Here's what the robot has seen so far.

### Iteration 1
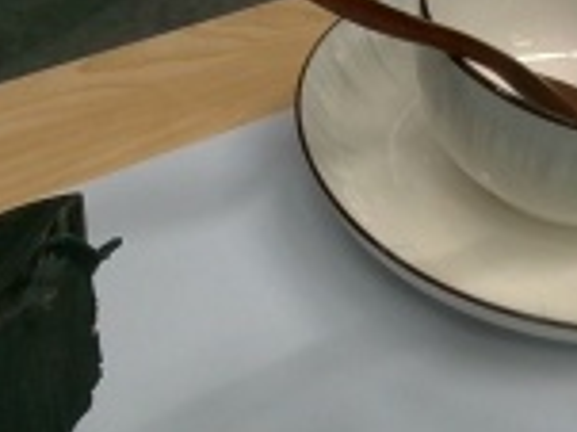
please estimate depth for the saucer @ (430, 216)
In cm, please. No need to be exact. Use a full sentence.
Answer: Seen from the camera, the saucer @ (430, 216) lies at a depth of 28 centimetres.
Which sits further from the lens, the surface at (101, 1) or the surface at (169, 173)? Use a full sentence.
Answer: Between the surface at (169, 173) and the surface at (101, 1), the object deeper in the scene is the surface at (101, 1).
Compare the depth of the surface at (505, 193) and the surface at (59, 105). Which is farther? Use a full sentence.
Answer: Between the surface at (59, 105) and the surface at (505, 193), the one that lies farther from the camera is the surface at (59, 105).

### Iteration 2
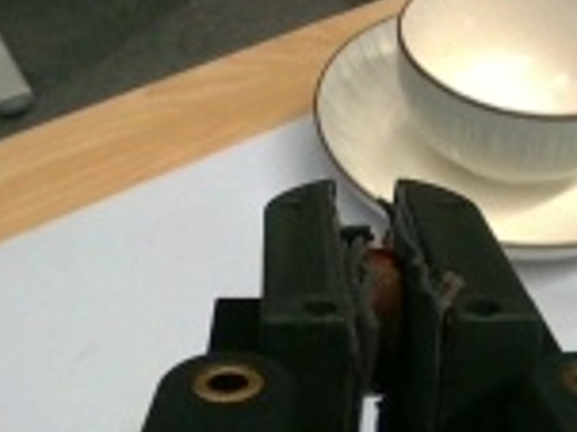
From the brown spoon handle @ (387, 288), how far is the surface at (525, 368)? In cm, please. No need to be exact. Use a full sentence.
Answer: The real-world distance between the brown spoon handle @ (387, 288) and the surface at (525, 368) is approximately 2 centimetres.

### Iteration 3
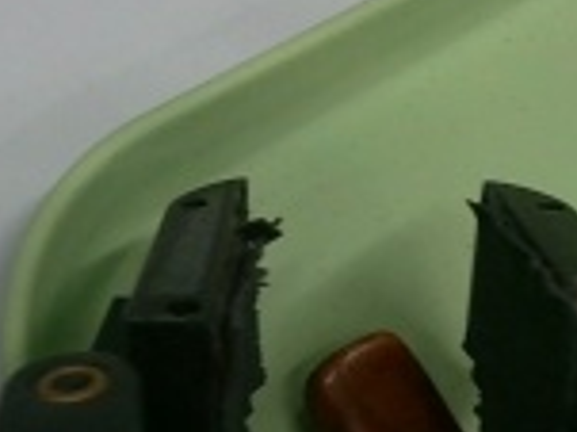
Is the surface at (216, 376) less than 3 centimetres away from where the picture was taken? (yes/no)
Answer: No.
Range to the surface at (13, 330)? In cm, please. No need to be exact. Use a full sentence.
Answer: The surface at (13, 330) has a depth from the camera of 10 centimetres.
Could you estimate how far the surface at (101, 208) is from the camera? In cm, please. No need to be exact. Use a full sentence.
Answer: Relative to the camera, the surface at (101, 208) sits at a depth of 11 centimetres.
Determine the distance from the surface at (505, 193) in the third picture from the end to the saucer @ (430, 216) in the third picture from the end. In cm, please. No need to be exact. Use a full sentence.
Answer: The saucer @ (430, 216) in the third picture from the end lies at a distance from the surface at (505, 193) in the third picture from the end of about 3 centimetres.
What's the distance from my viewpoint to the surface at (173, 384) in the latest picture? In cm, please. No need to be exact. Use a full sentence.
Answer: Relative to the camera, the surface at (173, 384) in the latest picture sits at a depth of 7 centimetres.
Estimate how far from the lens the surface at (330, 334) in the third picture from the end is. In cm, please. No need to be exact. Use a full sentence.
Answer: The range from the camera to the surface at (330, 334) in the third picture from the end is 26 centimetres.
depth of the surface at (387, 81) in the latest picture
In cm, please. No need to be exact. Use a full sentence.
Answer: The surface at (387, 81) in the latest picture sits 13 centimetres from the camera.
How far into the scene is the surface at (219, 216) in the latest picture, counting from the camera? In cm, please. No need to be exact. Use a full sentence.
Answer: From the lens, the surface at (219, 216) in the latest picture is about 9 centimetres away.
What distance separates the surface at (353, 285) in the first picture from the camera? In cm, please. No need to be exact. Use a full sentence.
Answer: The surface at (353, 285) in the first picture lies at roughly 27 centimetres from the camera.
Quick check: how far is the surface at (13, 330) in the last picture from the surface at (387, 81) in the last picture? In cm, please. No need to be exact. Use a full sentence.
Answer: The actual distance between the surface at (13, 330) in the last picture and the surface at (387, 81) in the last picture is close to 7 centimetres.
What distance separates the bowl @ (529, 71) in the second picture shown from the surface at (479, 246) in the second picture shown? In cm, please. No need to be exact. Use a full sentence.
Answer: In the real scene, the bowl @ (529, 71) in the second picture shown and the surface at (479, 246) in the second picture shown are separated by 33 centimetres, point to point.
